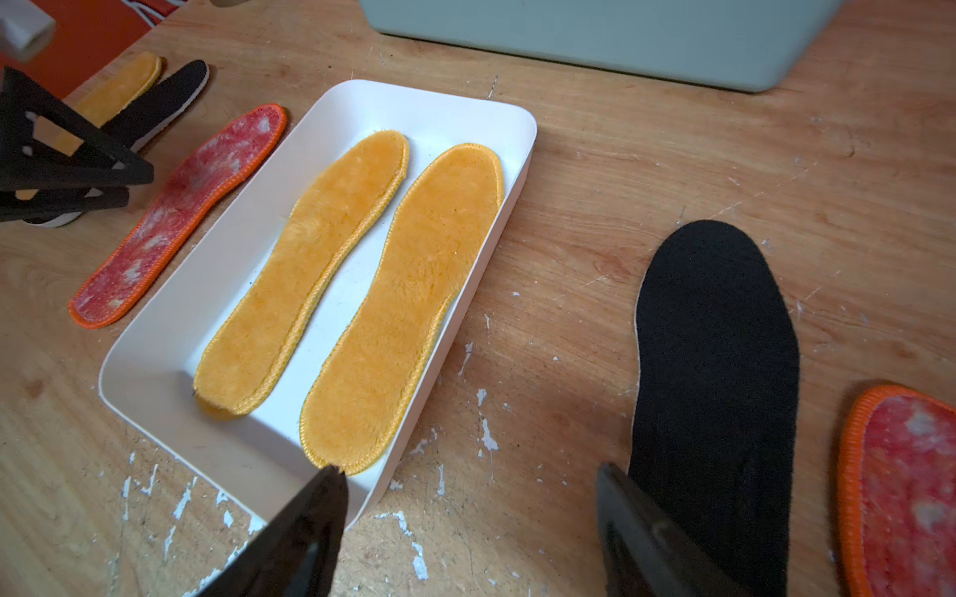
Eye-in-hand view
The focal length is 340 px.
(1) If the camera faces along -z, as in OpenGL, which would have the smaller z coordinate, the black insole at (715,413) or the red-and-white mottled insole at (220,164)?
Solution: the red-and-white mottled insole
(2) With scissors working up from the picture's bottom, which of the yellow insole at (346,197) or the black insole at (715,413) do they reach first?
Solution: the black insole
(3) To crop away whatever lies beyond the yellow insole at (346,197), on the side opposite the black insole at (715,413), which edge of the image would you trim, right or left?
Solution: left
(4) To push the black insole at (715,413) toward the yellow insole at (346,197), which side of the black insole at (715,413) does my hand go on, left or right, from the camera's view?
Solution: right
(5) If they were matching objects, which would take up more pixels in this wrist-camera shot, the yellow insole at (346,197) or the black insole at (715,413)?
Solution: the black insole
